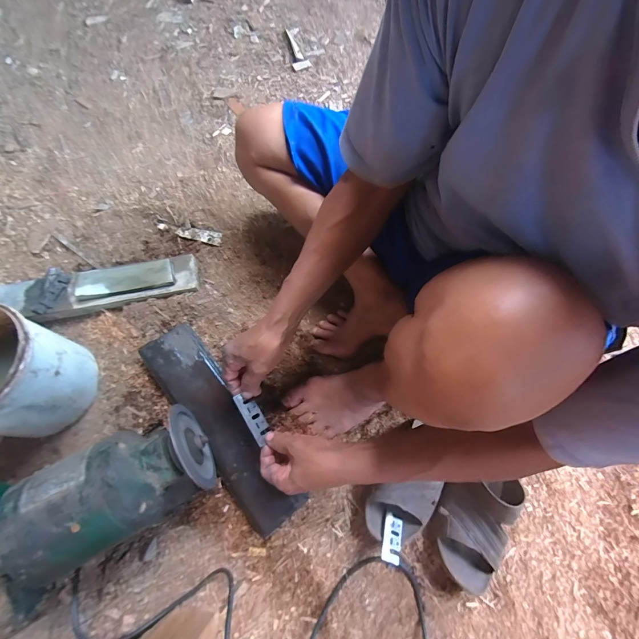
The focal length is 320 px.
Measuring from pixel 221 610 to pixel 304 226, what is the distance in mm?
615

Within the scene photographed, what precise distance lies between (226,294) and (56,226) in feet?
1.372

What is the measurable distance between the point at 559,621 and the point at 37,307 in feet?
3.469

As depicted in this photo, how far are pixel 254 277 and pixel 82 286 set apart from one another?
1.035ft

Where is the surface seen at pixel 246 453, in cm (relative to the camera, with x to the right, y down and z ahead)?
(-12.1, 22.2, 53.7)

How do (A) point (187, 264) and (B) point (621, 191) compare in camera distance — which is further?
(A) point (187, 264)

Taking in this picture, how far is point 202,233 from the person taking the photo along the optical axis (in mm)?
697

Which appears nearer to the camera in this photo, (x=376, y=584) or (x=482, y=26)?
(x=482, y=26)

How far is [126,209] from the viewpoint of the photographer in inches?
28.55

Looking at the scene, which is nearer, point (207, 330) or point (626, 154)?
point (626, 154)

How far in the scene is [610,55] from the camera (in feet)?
0.518

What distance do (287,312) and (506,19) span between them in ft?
1.100

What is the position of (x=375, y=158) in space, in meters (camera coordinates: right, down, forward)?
(0.059, -0.170, 0.341)

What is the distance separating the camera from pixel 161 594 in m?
0.495

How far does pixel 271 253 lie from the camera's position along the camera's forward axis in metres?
0.694

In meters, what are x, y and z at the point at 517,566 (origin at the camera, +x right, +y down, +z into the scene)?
(0.335, 0.418, 0.548)

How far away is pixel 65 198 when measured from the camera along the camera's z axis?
73.4cm

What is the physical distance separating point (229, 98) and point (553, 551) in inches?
46.02

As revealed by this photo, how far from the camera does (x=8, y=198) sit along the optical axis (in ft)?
2.417

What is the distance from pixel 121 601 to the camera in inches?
19.04

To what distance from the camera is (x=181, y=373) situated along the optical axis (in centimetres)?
56.7

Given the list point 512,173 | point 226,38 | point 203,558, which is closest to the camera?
point 512,173

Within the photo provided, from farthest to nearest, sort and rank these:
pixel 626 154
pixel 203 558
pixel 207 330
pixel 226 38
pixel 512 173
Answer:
pixel 226 38 → pixel 207 330 → pixel 203 558 → pixel 512 173 → pixel 626 154
